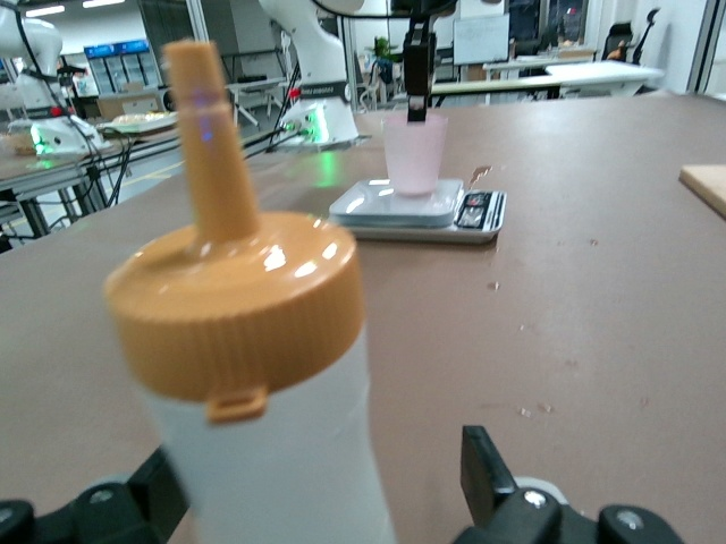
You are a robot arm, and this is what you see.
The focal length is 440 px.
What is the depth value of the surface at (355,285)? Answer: 91 millimetres.
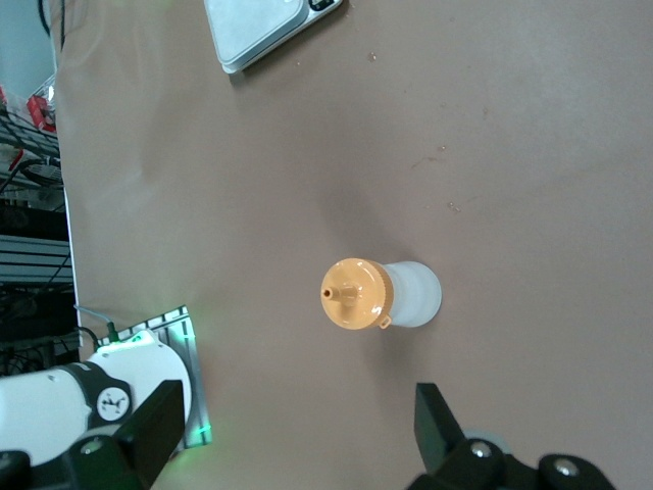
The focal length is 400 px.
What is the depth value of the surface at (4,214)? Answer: 1303 millimetres.
